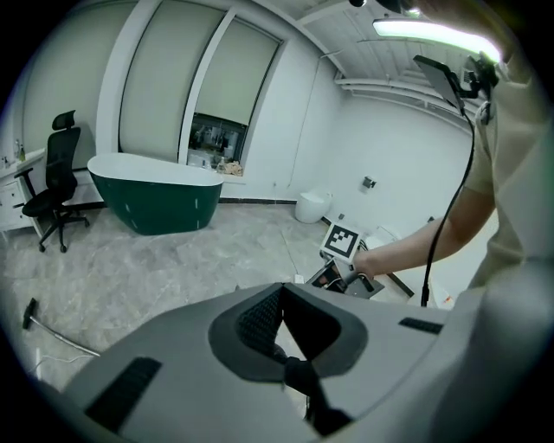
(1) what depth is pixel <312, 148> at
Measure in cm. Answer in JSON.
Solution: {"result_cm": 216}
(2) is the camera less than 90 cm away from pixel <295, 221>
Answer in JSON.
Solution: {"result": false}
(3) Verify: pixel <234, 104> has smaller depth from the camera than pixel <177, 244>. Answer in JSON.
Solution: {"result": false}
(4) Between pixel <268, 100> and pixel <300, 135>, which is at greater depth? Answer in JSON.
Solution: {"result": "pixel <300, 135>"}
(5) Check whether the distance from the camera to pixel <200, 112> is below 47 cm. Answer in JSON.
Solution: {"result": false}
